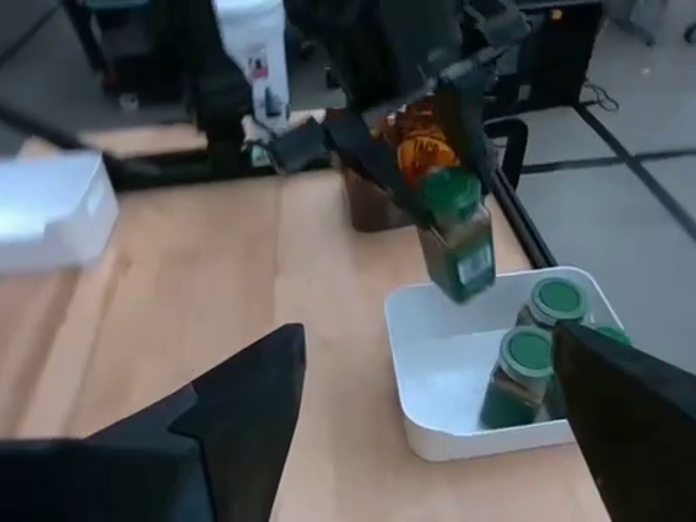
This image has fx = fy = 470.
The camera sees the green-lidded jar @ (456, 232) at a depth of 309 mm.
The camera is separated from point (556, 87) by 2335 mm.
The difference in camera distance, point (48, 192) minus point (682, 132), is -1572 mm.
